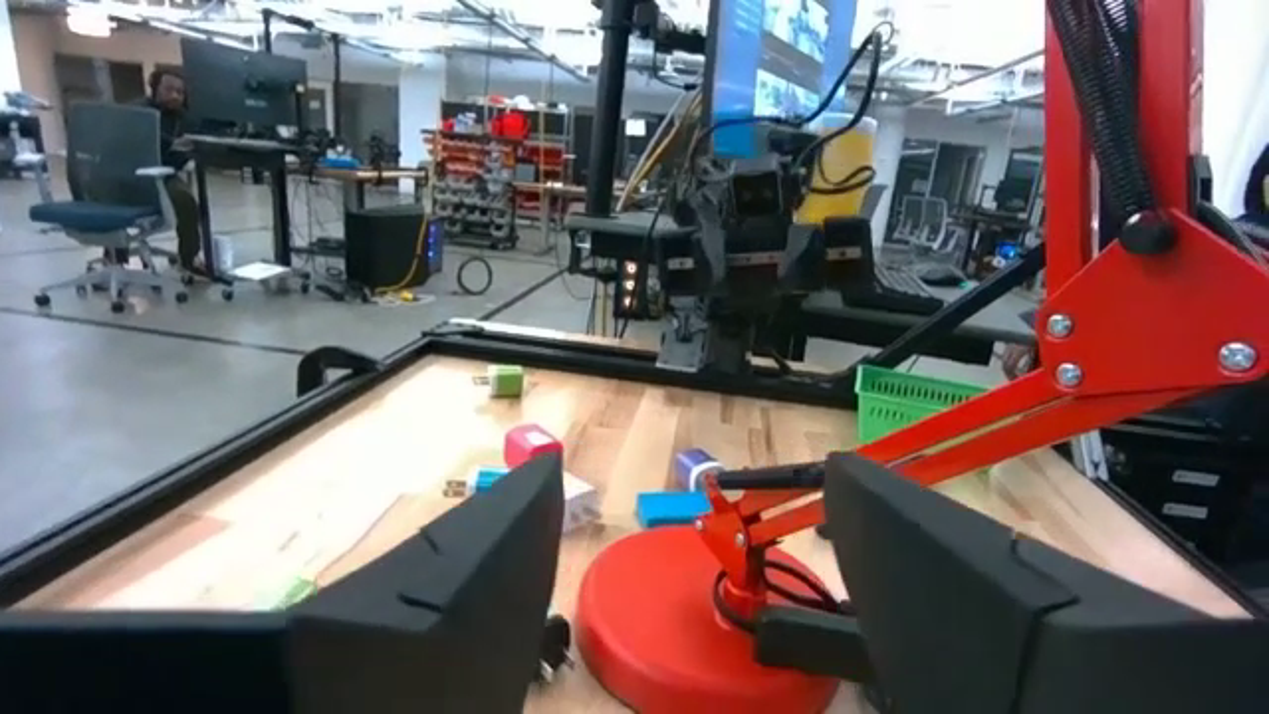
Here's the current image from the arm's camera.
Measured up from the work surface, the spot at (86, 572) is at 0.0 centimetres.
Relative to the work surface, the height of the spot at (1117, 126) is 27.7 centimetres.
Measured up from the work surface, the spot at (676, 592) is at 3.3 centimetres.
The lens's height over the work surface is 25.8 centimetres.
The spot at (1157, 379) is 21.6 centimetres above the work surface.
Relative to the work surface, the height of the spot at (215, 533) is 0.0 centimetres.
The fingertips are 20.6 centimetres off the work surface.
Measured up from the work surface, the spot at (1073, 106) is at 28.2 centimetres.
